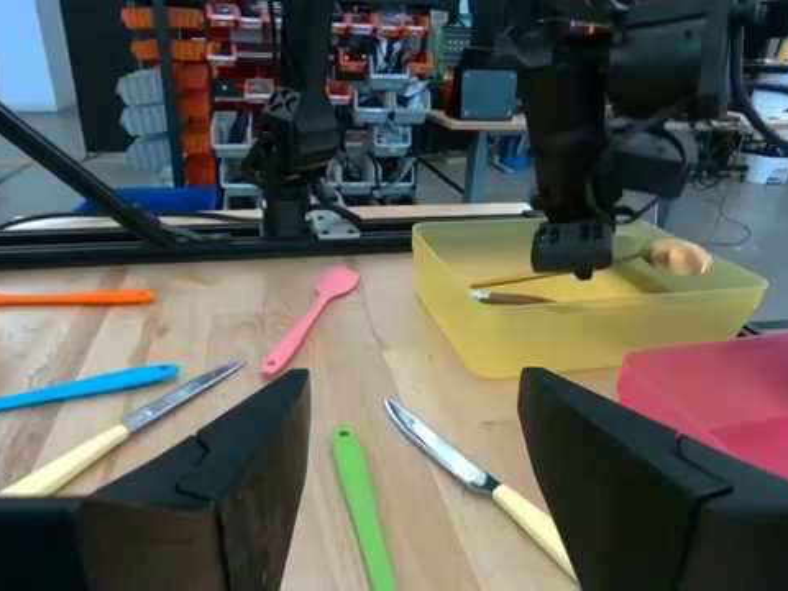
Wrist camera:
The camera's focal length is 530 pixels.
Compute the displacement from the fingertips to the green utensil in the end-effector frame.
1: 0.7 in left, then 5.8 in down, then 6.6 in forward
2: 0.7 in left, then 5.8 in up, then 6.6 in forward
1: 0.7 in left, then 5.8 in down, then 6.6 in forward
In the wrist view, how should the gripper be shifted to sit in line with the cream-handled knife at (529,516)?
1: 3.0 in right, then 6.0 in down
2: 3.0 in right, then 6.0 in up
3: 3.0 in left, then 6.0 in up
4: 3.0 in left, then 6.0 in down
1: 3.0 in right, then 6.0 in down
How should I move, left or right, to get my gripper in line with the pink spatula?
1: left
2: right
1: left
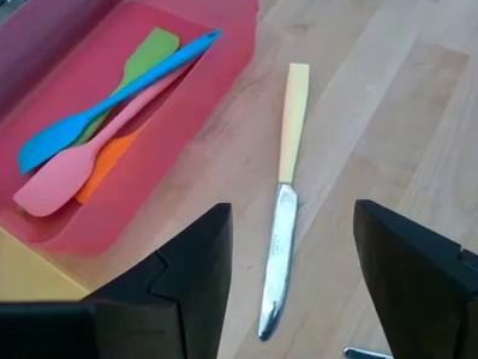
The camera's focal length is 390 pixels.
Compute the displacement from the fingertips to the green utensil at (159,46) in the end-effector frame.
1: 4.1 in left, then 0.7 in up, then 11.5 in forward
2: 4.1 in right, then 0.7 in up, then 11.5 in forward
1: 4.1 in left, then 0.7 in up, then 11.5 in forward
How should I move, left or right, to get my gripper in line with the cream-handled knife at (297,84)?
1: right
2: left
1: right
